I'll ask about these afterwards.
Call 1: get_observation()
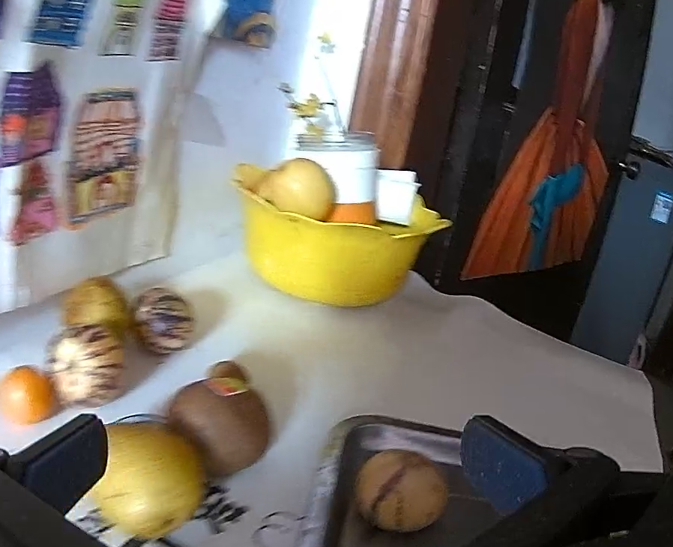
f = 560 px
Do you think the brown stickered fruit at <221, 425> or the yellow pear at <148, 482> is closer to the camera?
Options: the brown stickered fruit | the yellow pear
the yellow pear
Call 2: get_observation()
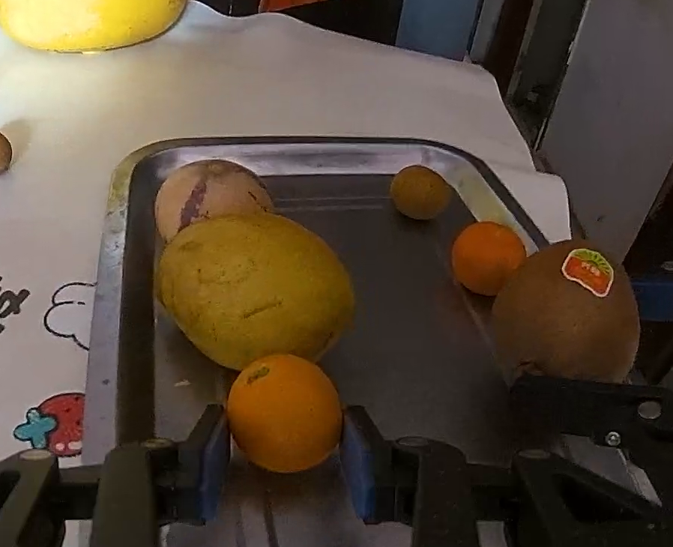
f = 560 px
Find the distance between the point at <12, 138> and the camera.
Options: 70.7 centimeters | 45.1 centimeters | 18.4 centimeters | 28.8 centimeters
28.8 centimeters
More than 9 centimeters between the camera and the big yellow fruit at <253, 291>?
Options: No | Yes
Yes
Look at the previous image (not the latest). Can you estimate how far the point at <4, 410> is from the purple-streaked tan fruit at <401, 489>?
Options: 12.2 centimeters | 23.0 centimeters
23.0 centimeters
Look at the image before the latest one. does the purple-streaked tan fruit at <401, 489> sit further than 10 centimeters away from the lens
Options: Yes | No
Yes
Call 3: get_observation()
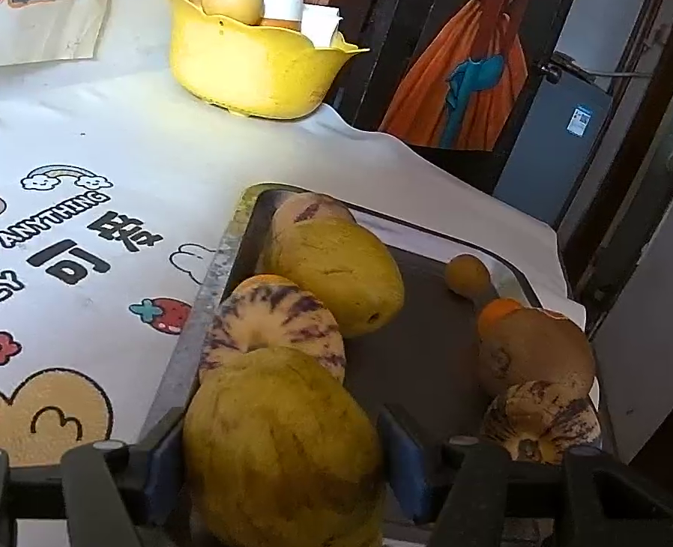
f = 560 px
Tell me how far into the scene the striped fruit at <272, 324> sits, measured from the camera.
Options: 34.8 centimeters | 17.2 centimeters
17.2 centimeters
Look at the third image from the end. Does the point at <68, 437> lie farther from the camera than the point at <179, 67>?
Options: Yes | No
No
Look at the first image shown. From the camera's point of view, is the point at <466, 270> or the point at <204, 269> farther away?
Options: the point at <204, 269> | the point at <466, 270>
the point at <466, 270>
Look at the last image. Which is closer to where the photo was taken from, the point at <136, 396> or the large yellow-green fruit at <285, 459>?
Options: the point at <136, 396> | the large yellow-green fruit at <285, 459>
the large yellow-green fruit at <285, 459>
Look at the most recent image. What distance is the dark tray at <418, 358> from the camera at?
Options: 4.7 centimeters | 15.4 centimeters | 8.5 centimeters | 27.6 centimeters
27.6 centimeters
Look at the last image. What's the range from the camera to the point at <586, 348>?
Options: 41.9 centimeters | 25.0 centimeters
25.0 centimeters
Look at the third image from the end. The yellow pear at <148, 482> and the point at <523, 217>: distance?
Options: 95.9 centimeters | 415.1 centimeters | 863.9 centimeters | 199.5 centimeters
95.9 centimeters
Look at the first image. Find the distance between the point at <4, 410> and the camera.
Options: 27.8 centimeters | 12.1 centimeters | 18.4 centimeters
27.8 centimeters
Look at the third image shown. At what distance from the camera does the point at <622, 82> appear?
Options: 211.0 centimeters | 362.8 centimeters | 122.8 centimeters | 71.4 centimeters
211.0 centimeters
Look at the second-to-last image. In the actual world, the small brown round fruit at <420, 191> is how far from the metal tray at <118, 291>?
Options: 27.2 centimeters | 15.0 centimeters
15.0 centimeters
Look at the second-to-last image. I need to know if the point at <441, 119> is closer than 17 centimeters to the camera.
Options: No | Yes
No
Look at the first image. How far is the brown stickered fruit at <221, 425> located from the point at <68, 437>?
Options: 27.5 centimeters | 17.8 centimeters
17.8 centimeters
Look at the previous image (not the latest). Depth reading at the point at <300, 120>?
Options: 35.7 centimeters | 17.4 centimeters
35.7 centimeters
